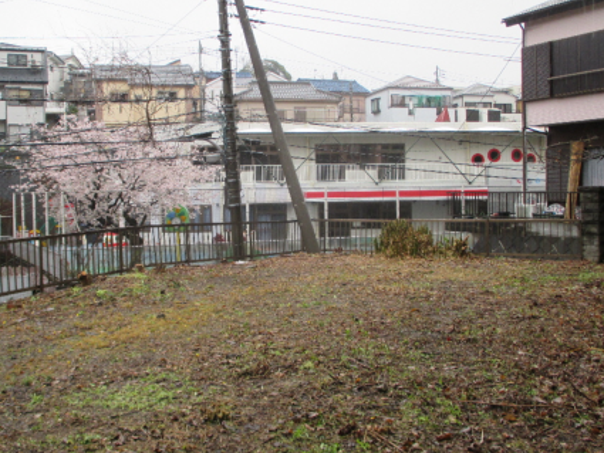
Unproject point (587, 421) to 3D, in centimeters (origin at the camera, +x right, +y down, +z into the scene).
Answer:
(188, 128, 416)

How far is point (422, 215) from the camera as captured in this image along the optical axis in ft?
107

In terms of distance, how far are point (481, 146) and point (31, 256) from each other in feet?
87.2

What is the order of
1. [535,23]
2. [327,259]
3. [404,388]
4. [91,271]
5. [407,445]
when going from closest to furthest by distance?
[407,445], [404,388], [91,271], [327,259], [535,23]

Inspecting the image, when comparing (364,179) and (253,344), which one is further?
(364,179)

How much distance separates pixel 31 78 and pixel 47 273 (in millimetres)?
32938

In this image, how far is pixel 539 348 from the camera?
574cm

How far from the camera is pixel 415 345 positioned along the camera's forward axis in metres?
5.99

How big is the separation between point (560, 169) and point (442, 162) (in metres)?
13.2

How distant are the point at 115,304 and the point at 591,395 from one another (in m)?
6.79

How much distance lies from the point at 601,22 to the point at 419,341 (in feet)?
45.5

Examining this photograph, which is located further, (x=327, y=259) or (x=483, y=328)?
(x=327, y=259)

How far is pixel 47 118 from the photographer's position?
4055cm

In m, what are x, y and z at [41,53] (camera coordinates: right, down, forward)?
(-17.37, -11.58, 39.12)

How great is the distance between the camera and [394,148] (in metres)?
32.3

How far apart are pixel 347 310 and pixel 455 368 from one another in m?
2.72

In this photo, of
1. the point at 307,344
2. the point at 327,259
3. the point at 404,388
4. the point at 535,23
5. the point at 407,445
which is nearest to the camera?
the point at 407,445

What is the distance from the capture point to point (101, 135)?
29524mm

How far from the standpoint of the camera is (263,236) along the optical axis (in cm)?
1643

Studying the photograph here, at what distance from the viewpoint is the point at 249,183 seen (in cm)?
2987

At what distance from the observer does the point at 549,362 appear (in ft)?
17.4

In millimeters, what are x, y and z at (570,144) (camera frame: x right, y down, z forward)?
(7856, -2430, 18087)

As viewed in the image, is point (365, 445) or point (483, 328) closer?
point (365, 445)
